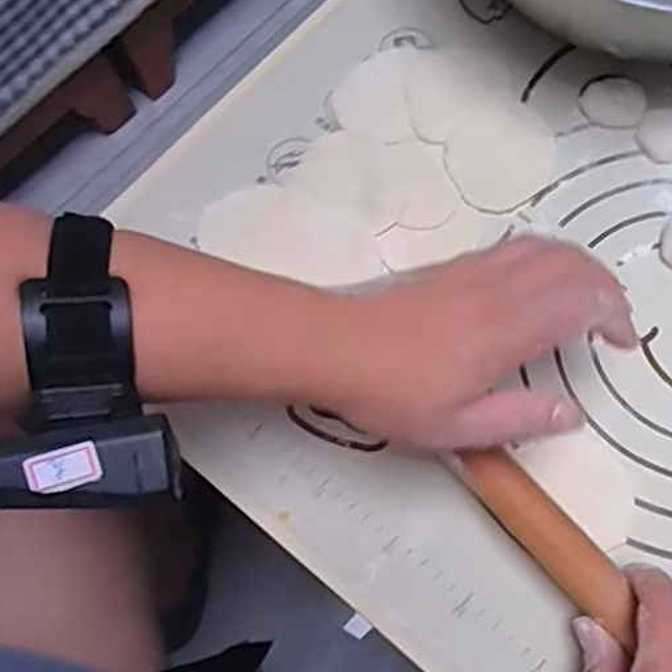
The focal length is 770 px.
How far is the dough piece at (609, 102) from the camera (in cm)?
47.9
